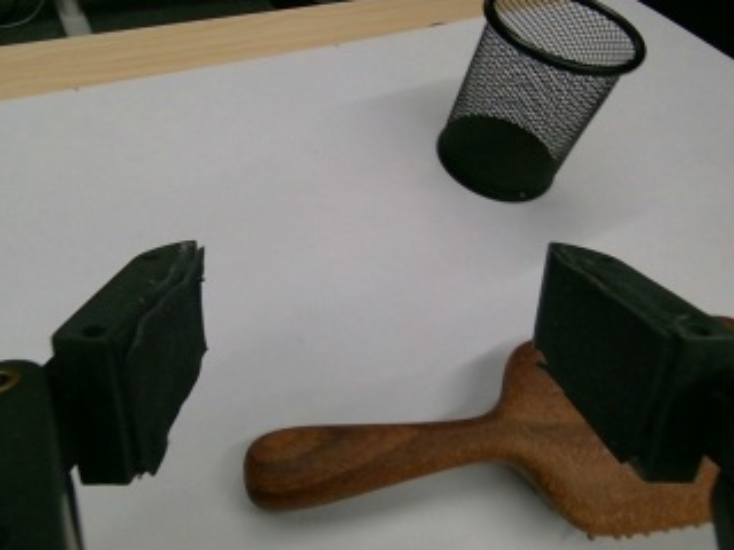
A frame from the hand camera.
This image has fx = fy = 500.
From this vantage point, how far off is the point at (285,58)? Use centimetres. Estimated at 38.2 centimetres.
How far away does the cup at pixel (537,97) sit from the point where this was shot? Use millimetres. Maybe 272 millimetres.
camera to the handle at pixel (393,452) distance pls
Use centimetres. 19.1 centimetres, roughly.
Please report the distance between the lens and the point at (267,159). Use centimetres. Depth: 31.1 centimetres.
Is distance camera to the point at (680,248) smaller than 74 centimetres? yes
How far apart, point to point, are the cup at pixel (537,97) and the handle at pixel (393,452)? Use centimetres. My estimate is 20.0 centimetres.
